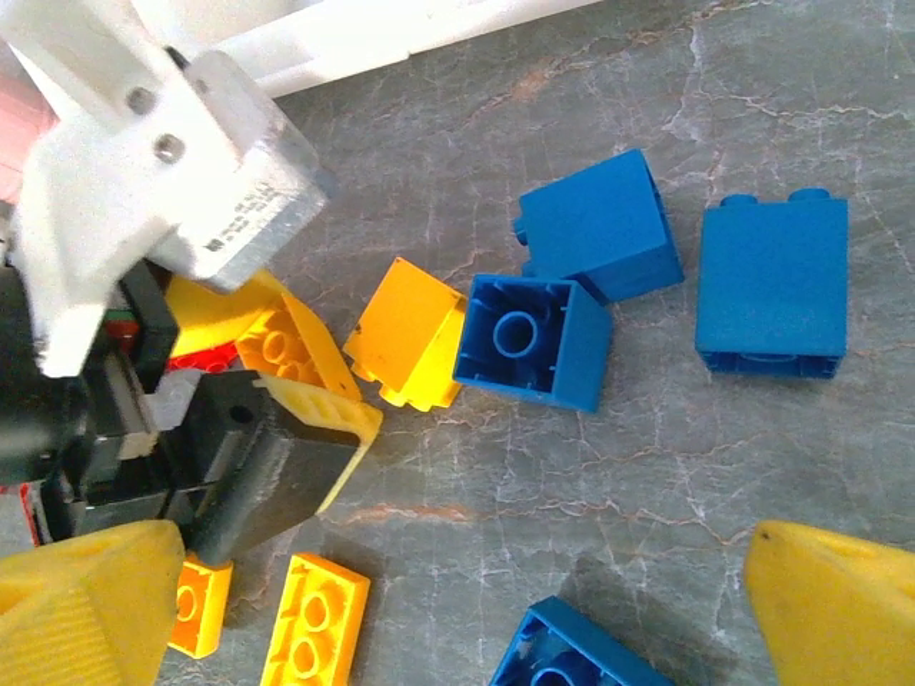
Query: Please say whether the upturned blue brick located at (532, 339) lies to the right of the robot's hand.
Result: Yes
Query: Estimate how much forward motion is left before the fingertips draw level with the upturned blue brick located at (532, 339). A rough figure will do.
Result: 7 cm
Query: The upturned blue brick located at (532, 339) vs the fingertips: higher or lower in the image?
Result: Higher
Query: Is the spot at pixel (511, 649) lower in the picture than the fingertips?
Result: Yes
